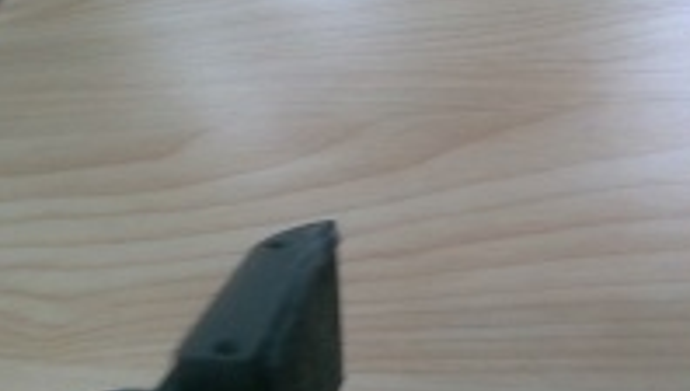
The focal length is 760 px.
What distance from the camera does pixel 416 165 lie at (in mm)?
197

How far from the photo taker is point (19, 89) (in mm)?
287

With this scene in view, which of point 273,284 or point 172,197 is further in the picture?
point 172,197

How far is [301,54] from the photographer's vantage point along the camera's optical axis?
0.832ft

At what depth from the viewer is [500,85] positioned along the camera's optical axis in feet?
0.695

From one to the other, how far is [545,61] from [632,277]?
84 millimetres

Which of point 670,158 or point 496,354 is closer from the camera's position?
point 496,354

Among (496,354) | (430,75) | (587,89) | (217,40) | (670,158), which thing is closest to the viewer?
(496,354)

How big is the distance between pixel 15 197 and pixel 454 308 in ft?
0.466

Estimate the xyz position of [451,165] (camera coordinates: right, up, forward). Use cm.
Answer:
(2.8, 0.8, 19.3)

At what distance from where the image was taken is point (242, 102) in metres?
0.241

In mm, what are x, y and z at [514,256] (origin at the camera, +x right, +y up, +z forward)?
(38, -14, 165)

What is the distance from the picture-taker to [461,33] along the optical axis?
23.6 cm

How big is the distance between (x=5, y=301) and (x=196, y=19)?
0.129 meters

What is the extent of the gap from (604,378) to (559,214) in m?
0.045

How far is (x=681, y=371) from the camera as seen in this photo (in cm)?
13.3

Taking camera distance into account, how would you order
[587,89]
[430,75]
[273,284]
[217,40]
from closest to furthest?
[273,284]
[587,89]
[430,75]
[217,40]

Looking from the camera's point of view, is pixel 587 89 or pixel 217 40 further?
pixel 217 40

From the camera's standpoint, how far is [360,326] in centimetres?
16.5

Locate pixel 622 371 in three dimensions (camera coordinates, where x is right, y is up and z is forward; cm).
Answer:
(5.3, -3.3, 13.6)

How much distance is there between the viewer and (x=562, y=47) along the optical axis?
216 mm

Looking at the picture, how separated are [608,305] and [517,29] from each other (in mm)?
110

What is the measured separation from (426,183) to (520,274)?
40mm
